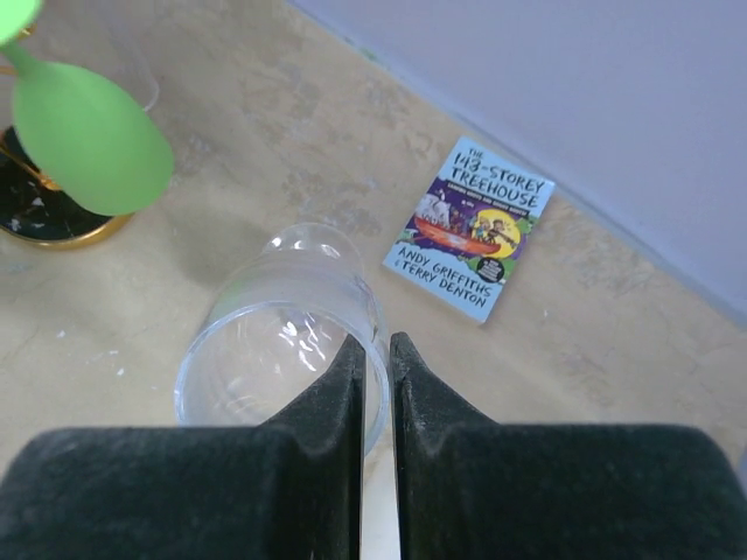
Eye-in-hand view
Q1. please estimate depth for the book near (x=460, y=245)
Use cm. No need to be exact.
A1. It's 53 cm away.

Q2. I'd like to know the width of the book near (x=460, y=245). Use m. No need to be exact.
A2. Around 0.13 m across.

